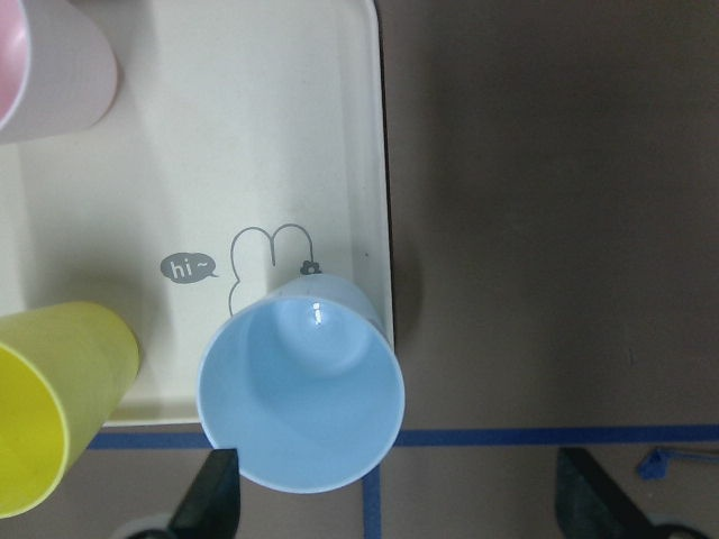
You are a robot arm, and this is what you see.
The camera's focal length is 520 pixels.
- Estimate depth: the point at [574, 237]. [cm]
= 26.1
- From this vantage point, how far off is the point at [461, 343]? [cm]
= 27.5
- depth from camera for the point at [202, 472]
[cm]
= 13.0
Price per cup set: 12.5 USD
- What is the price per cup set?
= The price per cup set is 12.5 USD.
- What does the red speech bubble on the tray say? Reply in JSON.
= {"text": "hi~", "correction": "The speech bubble is grey, not red."}
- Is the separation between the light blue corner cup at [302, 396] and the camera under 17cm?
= no
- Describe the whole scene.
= A white tray with a grey bunny-like line drawing and a speech bubble sits on a brownish-grey surface marked with blue lines. A pink cup, a yellow cup and a light blue cup lie on or over the tray, while the right side of the surface is mostly bare. Two dark gripper fingers reach in from the bottom edge.
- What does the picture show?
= Three plastic-looking cups, one pink, one yellow and one light blue, are on or around a white tray on a brownish-grey surface, with dark gripper fingers at the bottom edge.
